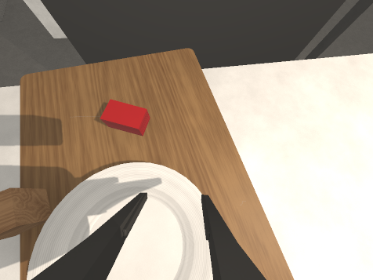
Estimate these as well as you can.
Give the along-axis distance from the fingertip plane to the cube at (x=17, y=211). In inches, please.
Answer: 0.3 inches
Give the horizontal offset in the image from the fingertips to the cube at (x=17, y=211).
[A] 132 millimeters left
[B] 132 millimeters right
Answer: A
